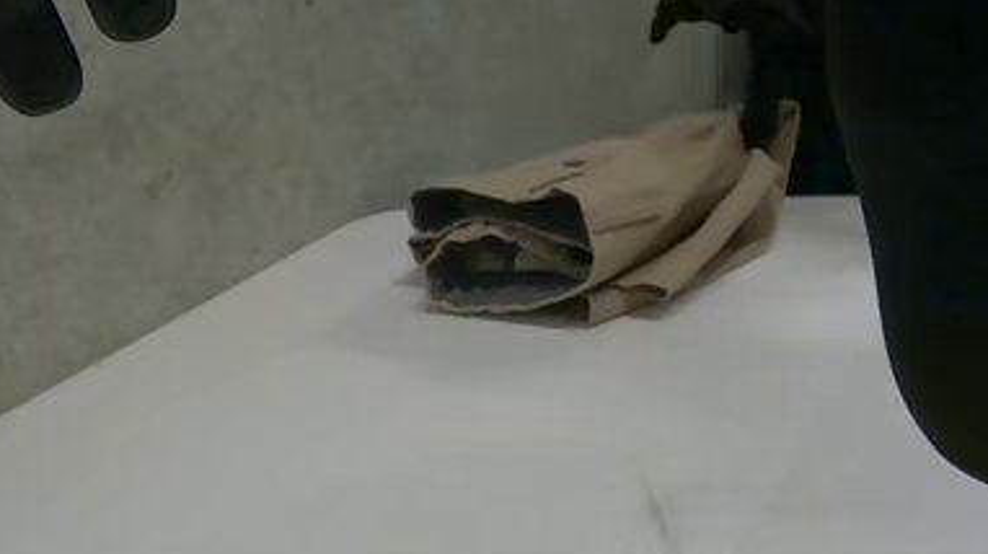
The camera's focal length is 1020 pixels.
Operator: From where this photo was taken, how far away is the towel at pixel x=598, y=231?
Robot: Estimated at 59.3 centimetres.
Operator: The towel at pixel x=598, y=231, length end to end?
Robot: close to 24.6 centimetres
